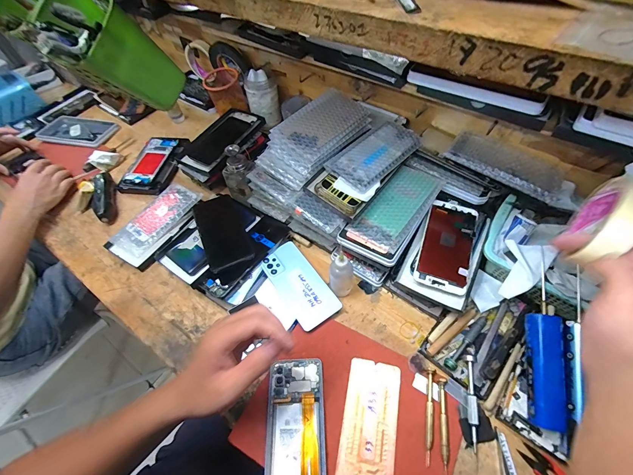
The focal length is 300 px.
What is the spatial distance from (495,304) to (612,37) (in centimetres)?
40.1

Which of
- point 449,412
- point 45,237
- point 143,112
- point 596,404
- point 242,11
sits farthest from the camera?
point 143,112

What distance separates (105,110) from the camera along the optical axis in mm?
822

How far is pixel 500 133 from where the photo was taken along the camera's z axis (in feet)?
1.600

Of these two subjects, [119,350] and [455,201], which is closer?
[455,201]

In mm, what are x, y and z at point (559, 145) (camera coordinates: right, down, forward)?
(366, -140, 453)

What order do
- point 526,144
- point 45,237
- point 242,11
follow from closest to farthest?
point 242,11 < point 526,144 < point 45,237

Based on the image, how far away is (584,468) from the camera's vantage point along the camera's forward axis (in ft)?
0.814

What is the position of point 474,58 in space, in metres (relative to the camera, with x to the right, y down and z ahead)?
(0.077, -0.088, 0.147)

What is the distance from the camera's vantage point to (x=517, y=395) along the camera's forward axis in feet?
1.295

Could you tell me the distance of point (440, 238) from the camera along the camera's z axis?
1.545 ft

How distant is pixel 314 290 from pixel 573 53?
0.410 meters

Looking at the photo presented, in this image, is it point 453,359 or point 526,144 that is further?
point 526,144

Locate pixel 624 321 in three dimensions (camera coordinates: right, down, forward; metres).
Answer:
(0.228, 0.062, 0.222)

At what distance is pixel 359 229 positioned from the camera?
473mm

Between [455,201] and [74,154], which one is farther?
[74,154]

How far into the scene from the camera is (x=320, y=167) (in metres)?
0.496

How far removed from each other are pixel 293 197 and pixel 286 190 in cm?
2.2

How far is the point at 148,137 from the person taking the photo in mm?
764

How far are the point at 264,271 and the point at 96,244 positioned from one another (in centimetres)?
33.9

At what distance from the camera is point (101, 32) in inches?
11.27

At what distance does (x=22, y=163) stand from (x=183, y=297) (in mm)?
552

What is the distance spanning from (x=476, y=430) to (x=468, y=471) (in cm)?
4.5
